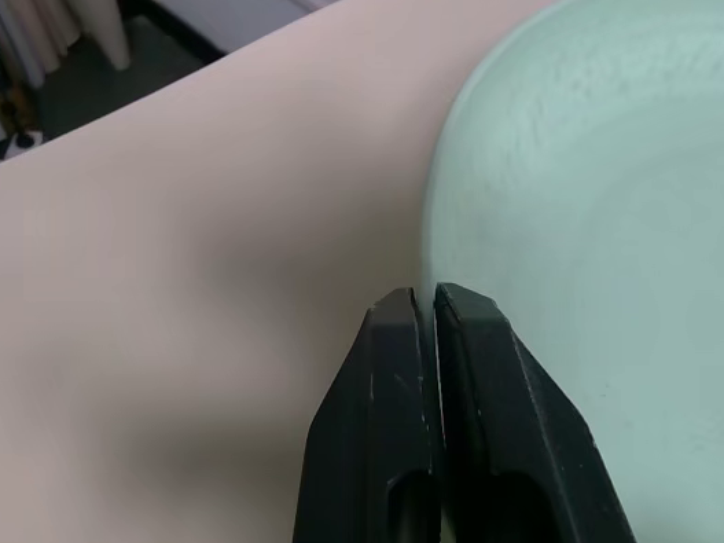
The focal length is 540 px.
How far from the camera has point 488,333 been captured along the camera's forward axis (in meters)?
0.08

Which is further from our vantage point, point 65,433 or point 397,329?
point 65,433

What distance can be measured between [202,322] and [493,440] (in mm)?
87

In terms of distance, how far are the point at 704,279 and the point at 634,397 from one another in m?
0.04

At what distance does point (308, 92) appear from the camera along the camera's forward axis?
177mm

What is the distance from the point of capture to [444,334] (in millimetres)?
82

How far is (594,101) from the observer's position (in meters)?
0.14

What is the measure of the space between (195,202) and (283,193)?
0.02 m

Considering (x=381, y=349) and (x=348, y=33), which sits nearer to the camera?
(x=381, y=349)

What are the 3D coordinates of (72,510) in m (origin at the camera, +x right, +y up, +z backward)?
(-0.056, -0.046, -0.106)

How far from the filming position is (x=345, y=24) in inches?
7.90

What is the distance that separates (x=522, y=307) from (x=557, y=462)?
5.6 cm

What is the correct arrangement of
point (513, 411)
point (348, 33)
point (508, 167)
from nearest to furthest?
1. point (513, 411)
2. point (508, 167)
3. point (348, 33)

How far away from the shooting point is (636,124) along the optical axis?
0.14m

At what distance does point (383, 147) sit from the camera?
0.16m

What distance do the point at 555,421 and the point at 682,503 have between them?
5.6 centimetres

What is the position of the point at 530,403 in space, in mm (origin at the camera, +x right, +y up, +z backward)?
(21, -16, -67)

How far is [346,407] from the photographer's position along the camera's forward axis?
67 millimetres

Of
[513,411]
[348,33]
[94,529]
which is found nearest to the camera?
[513,411]

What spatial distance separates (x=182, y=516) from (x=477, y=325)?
72mm

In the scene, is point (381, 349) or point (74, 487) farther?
point (74, 487)

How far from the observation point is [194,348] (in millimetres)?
127

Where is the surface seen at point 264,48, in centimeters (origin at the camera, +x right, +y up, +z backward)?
(-3.4, 7.7, -18.7)
